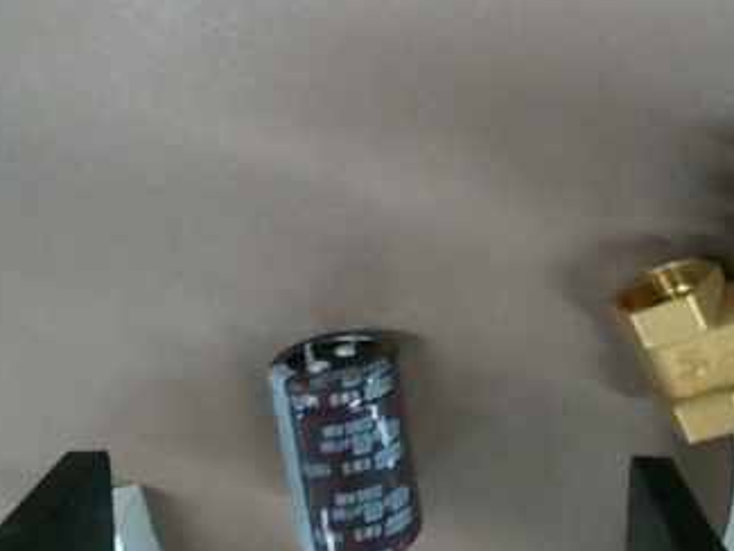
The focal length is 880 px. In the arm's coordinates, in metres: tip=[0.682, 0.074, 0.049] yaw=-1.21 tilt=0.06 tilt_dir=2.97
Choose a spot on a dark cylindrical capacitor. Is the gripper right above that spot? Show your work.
Dark cylindrical capacitor: pixel (335, 382)
Going straight down, the gripper lands at: (382, 437)
Error right in the picture ≈ -0.009 m
Error up in the picture ≈ 0.013 m
Picture right, in the arm's axes = (cos(yaw), sin(yaw)) = (cos(-1.21), sin(-1.21)) = (0.353, -0.936)
Picture up, in the arm's axes = (-sin(yaw), cos(yaw)) = (0.936, 0.353)
Move = error right × picture right + error up × picture up = -0.009 × (0.353, -0.936) + 0.013 × (0.936, 0.353) = (0.009, 0.013) m
Target = tip + move = (0.682, 0.074) + (0.009, 0.013) = (0.691, 0.087) m
Length of the move = √(0.009² + 0.013²) = 0.016 m
Lined up (within 0.02 m)? 0.016 < 0.02, so yes
